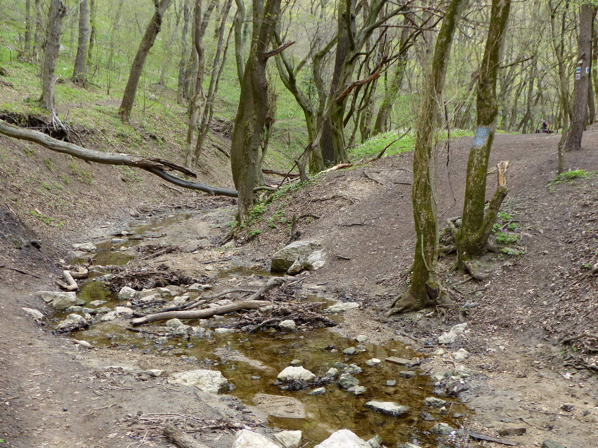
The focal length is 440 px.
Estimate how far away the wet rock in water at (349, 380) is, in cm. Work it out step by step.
Endpoints: (337, 381), (358, 381)
Actual size ≈ 22.9 cm
Apparent size = 358 − 337 = 21 px
Distance = focal length × actual size ÷ apparent size = 440 × 22.9 ÷ 21 = 479.8 cm
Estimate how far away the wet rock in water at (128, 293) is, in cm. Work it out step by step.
Endpoints: (118, 293), (136, 293)
Actual size ≈ 31.0 cm
Apparent size = 136 − 118 = 18 px
Distance = focal length × actual size ÷ apparent size = 440 × 31.0 ÷ 18 = 757.8 cm
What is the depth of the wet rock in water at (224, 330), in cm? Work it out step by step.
Endpoints: (214, 330), (236, 330)
Actual size ≈ 31.4 cm
Apparent size = 236 − 214 = 22 px
Distance = focal length × actual size ÷ apparent size = 440 × 31.4 ÷ 22 = 628.0 cm
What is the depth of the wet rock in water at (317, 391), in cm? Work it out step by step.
Endpoints: (308, 392), (325, 389)
Actual size ≈ 18.2 cm
Apparent size = √((325 − 308)² + (392 − 389)²) = 17 px
Distance = focal length × actual size ÷ apparent size = 440 × 18.2 ÷ 17 = 471.1 cm
